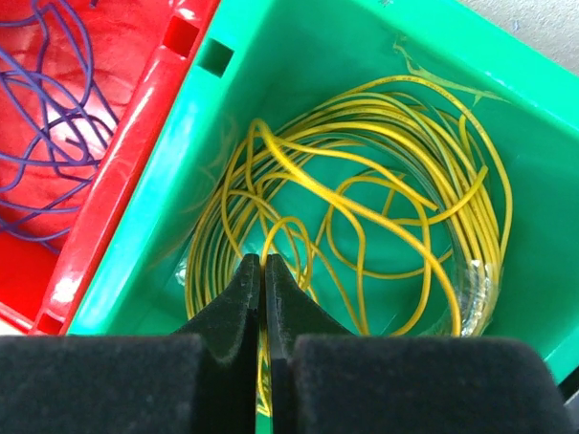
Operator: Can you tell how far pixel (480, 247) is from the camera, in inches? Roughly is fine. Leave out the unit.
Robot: 5
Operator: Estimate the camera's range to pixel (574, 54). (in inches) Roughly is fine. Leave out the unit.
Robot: 6
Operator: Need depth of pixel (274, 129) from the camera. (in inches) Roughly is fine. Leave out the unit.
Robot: 7
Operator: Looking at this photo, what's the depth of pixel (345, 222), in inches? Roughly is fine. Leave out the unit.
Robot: 7
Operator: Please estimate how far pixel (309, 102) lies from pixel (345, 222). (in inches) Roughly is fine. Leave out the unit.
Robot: 2
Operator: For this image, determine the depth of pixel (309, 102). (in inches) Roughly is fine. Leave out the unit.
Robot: 6
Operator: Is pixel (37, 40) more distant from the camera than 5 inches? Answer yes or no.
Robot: yes
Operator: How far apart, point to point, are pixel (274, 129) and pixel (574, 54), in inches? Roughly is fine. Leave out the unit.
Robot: 5
